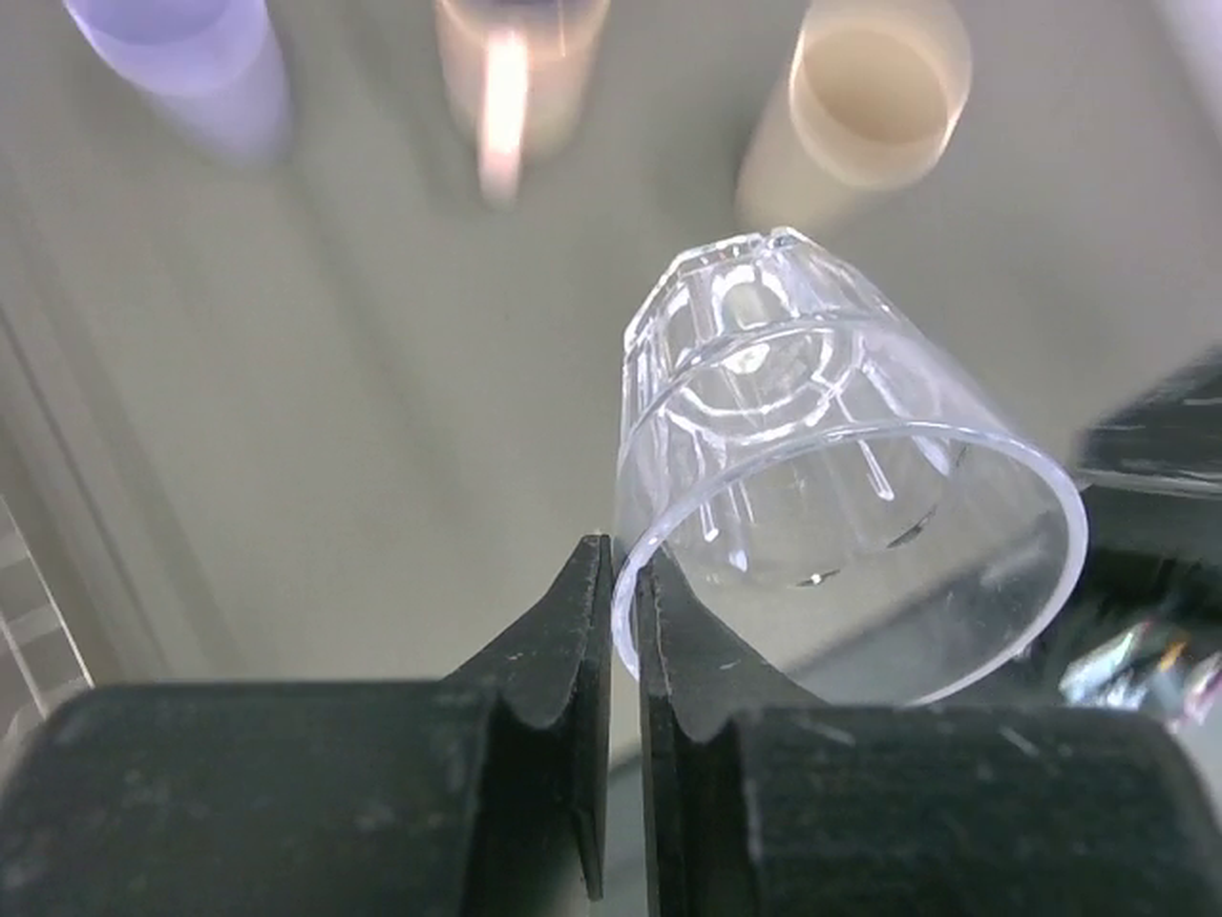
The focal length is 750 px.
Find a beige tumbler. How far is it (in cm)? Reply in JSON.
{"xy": [863, 113], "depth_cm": 41.6}
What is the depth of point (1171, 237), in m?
0.526
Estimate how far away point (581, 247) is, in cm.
45.5
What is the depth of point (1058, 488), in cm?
12.7
